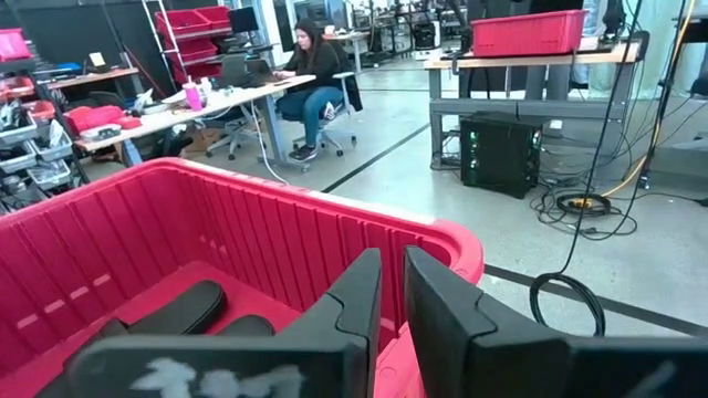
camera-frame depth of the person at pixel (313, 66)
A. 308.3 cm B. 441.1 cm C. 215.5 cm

A

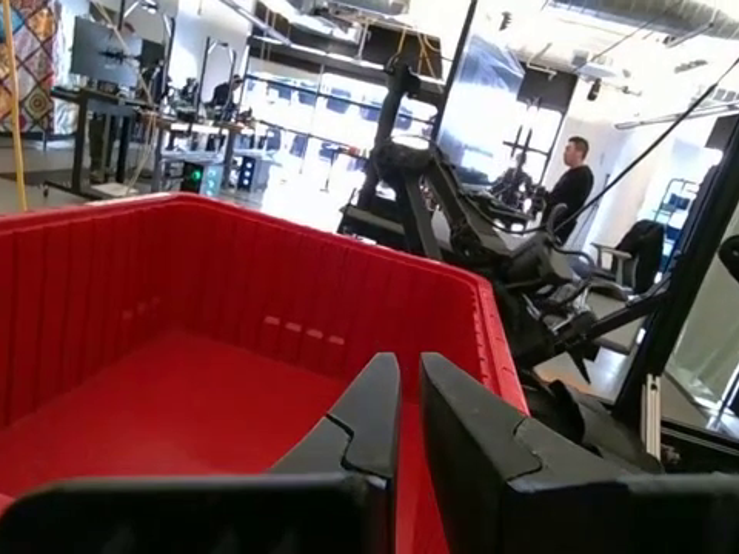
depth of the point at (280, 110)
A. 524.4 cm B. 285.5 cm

A

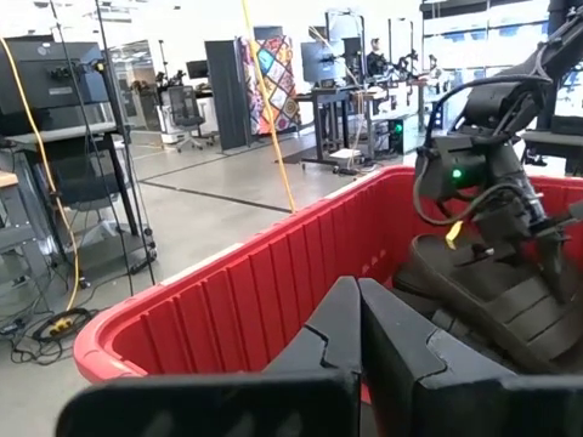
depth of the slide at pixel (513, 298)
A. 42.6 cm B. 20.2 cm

A

